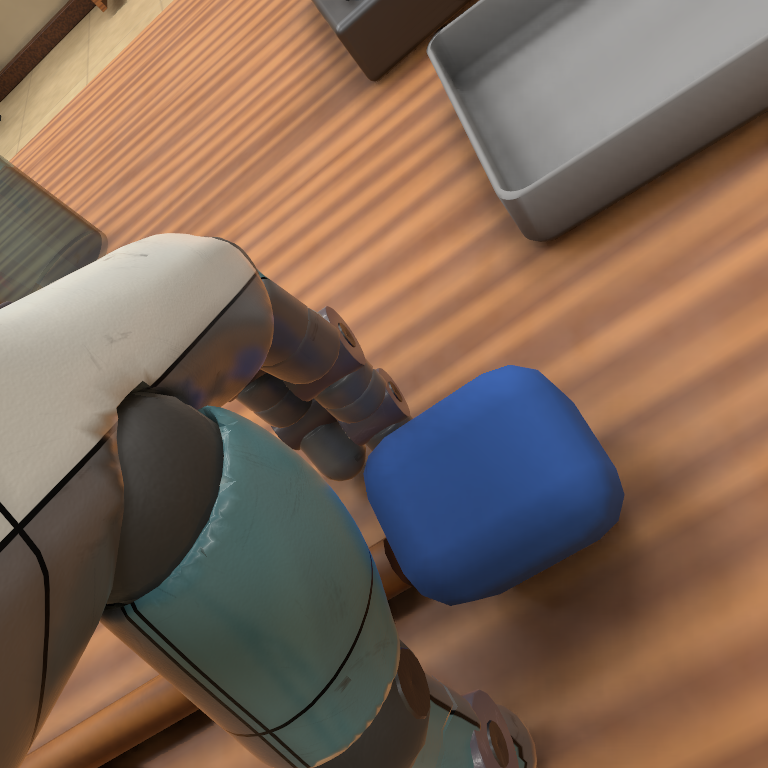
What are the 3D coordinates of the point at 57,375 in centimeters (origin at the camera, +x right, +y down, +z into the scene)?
(-4.1, -0.1, 8.8)

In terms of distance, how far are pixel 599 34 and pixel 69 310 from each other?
0.963 ft

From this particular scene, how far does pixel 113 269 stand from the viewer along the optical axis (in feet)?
0.39

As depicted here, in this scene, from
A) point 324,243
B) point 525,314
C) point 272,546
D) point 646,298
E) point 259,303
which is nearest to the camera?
point 272,546

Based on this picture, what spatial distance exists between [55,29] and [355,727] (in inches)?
230.67

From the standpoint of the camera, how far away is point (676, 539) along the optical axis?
0.19 meters

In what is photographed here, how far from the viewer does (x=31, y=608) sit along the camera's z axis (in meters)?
0.07

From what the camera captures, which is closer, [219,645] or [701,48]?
[219,645]

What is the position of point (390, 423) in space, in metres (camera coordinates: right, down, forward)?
(0.002, 0.013, 0.229)

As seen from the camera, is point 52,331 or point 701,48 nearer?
point 52,331

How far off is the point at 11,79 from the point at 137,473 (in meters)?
6.00

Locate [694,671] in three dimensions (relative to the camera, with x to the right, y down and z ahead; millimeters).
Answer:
(77, 71, 173)

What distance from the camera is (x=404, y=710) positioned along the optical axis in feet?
0.38

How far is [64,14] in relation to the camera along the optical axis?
4.83m

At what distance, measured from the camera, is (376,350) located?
29.7cm

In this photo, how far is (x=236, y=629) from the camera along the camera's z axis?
0.10 meters

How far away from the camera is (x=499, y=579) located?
17.2cm

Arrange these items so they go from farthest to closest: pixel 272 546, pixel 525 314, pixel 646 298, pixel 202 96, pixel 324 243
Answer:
pixel 202 96, pixel 324 243, pixel 525 314, pixel 646 298, pixel 272 546

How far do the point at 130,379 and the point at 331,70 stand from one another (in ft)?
1.34

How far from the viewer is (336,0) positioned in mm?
401

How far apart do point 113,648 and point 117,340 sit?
245 mm

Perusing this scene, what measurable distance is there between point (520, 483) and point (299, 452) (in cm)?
14.5

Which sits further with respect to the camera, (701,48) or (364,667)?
(701,48)
